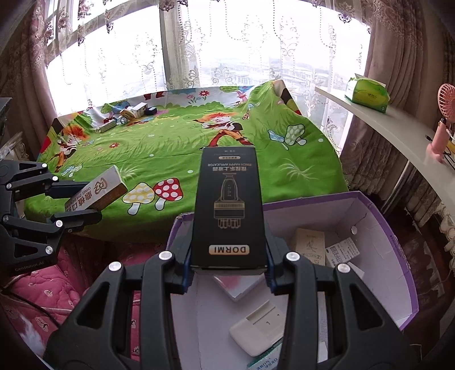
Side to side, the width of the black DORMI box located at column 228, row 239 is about 0.037 metres.
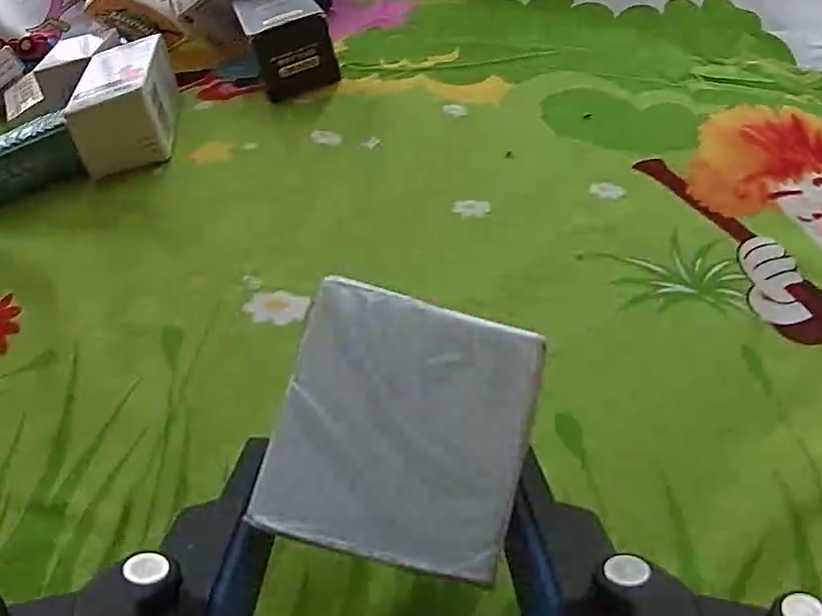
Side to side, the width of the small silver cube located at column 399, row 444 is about 0.039 metres.
